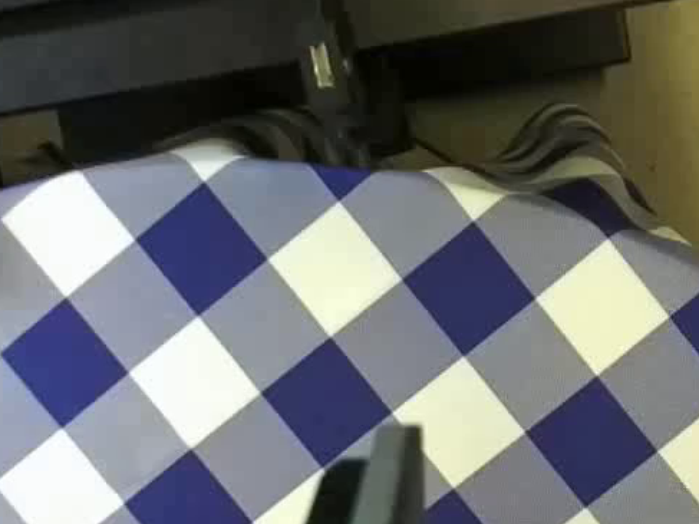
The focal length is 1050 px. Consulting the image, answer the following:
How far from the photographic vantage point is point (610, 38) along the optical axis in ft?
3.64

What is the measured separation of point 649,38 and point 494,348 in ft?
2.57

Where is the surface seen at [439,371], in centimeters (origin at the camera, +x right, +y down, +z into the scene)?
(4.0, 4.8, 45.9)

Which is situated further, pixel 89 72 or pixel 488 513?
pixel 89 72

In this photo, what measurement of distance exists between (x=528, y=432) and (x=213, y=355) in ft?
0.47

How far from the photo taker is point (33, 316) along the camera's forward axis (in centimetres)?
49.7

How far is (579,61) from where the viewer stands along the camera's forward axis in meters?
1.12

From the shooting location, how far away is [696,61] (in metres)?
1.12

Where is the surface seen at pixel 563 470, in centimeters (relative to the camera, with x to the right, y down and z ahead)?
(9.3, 9.1, 44.8)

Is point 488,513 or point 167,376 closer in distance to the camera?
point 488,513

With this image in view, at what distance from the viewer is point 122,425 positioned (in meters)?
0.49

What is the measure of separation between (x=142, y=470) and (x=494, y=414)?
16.2 cm

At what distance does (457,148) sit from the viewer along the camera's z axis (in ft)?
3.85

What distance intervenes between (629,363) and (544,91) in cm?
75.6

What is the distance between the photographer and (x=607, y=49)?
3.645 ft

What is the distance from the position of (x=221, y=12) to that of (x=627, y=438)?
255mm

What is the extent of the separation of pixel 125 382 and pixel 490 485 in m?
0.17

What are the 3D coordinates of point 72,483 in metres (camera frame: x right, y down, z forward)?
(-0.124, 0.101, 0.496)

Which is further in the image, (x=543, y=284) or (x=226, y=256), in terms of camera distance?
(x=226, y=256)

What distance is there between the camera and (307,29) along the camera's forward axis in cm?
42.6

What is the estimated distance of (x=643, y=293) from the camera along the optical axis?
0.44 meters
